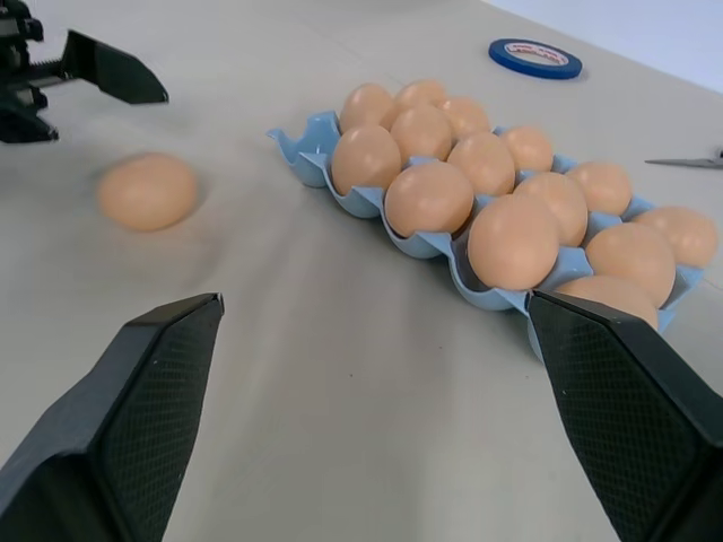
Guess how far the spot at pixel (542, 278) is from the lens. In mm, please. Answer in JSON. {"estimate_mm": 210}
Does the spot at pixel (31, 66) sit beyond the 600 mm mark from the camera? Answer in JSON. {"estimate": false}
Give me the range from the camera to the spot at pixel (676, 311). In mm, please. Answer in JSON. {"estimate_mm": 256}
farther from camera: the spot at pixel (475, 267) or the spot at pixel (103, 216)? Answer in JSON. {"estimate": "spot at pixel (103, 216)"}
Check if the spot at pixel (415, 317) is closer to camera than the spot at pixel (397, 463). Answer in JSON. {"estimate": false}
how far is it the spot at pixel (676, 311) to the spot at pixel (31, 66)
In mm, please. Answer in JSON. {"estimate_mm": 404}
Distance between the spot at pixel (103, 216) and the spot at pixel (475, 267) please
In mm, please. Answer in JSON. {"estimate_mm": 212}
